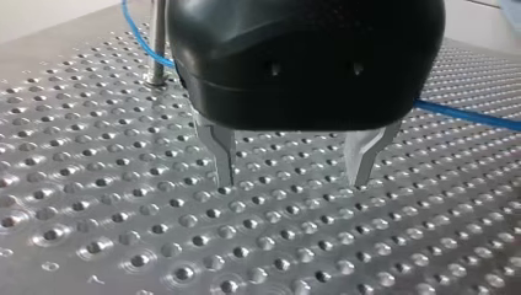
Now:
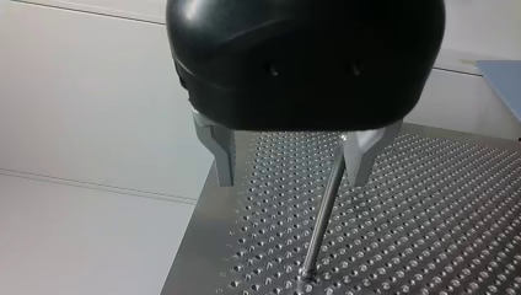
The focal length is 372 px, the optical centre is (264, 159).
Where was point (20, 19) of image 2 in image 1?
out of view
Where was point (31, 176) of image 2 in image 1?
hidden
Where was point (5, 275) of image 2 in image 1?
out of view
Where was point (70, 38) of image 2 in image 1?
out of view
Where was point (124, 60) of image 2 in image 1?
out of view
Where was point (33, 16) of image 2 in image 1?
out of view
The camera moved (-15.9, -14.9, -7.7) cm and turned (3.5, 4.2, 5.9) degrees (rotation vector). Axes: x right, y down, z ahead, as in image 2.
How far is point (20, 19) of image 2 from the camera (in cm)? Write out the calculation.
Match in image 1: out of view, so can't triangulate
Depth by eye ≈ 119.7 cm
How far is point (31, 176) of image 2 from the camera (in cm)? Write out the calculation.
Match in image 1: hidden, so can't triangulate
Depth by eye ≈ 150.2 cm
